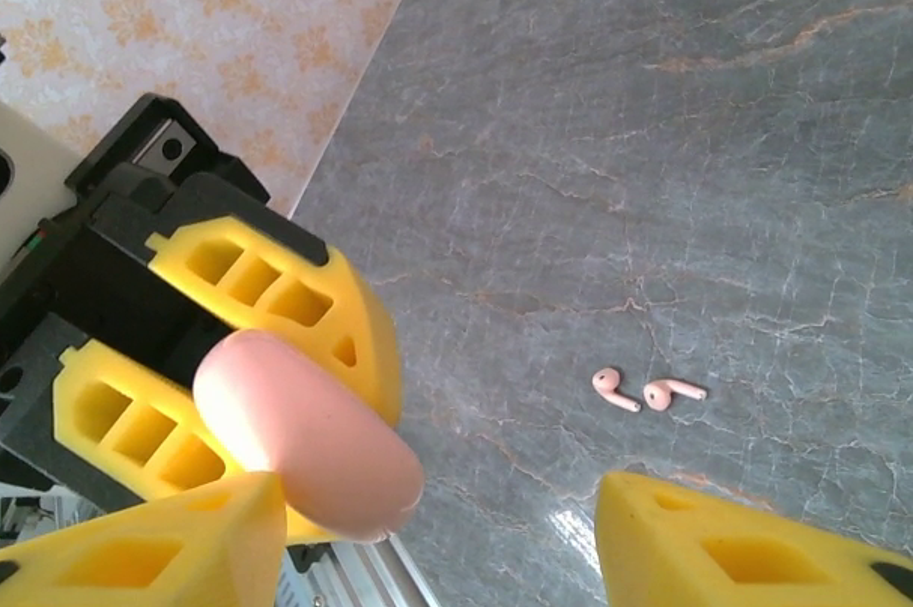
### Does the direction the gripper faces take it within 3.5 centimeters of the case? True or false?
true

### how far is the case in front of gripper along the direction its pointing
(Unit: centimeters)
0.9 centimeters

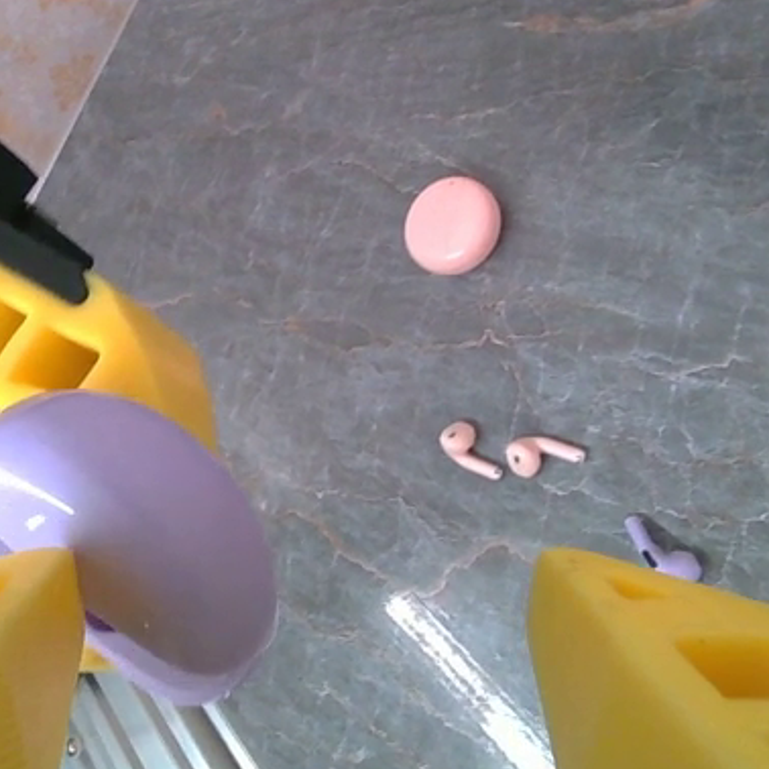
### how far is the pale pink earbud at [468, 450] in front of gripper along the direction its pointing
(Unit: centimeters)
22.7 centimeters

